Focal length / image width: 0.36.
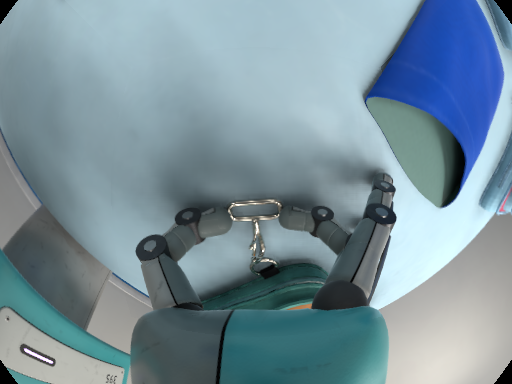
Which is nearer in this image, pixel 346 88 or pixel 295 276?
pixel 346 88

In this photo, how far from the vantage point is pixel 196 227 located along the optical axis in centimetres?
9.6

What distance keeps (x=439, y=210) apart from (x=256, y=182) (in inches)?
7.57

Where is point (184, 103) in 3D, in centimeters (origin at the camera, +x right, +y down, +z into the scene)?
(-3.5, -4.3, 7.8)

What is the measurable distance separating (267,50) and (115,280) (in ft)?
7.831

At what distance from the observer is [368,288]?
0.039 meters

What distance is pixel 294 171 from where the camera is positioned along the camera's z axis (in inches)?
3.91

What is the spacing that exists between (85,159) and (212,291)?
0.543 ft

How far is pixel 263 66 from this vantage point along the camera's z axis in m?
0.071

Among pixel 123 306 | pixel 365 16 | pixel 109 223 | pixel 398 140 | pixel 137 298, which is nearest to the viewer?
pixel 365 16

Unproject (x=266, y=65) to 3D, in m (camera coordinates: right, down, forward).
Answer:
(0.005, -0.058, 0.071)

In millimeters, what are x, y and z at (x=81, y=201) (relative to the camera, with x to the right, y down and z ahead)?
(-148, 8, 107)

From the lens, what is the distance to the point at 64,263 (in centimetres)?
11.9

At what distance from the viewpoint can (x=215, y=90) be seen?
7.6 cm

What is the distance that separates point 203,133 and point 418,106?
112 millimetres

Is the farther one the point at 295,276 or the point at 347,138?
the point at 295,276

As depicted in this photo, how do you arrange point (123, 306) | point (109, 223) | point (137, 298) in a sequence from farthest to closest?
point (137, 298) → point (123, 306) → point (109, 223)

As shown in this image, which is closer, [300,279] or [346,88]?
[346,88]

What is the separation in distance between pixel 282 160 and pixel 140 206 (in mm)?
98

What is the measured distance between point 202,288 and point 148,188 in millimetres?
118

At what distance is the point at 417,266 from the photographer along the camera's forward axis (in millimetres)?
177

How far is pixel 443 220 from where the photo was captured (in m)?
0.131

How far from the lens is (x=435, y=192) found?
0.109m
